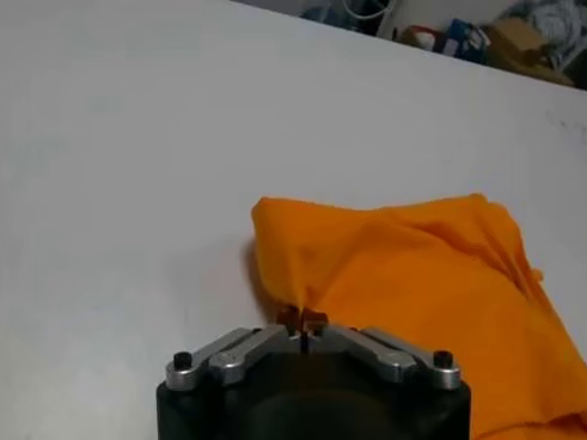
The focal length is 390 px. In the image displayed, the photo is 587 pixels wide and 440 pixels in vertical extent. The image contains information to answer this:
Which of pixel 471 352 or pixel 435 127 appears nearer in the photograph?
pixel 471 352

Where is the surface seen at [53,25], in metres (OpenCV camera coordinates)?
(-0.220, -0.177, 0.350)

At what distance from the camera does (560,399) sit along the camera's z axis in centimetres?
25.9

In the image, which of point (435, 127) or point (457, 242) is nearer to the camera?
point (457, 242)

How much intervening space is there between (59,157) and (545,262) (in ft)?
1.429

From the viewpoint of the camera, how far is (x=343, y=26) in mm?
1817

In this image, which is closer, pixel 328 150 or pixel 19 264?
pixel 19 264

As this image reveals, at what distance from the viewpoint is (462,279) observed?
295mm

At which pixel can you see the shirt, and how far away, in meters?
[433,287], 0.288 meters

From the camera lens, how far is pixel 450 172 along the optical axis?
0.435m

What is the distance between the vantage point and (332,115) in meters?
0.423

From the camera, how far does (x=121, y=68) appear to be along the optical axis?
1.134 ft

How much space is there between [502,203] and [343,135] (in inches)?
7.50

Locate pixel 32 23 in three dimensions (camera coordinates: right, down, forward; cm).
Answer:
(-23.4, -17.6, 34.2)

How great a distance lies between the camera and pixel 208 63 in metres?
0.402

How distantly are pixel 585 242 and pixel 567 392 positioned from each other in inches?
9.94

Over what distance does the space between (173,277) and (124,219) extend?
5.3 centimetres

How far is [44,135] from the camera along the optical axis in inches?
10.60
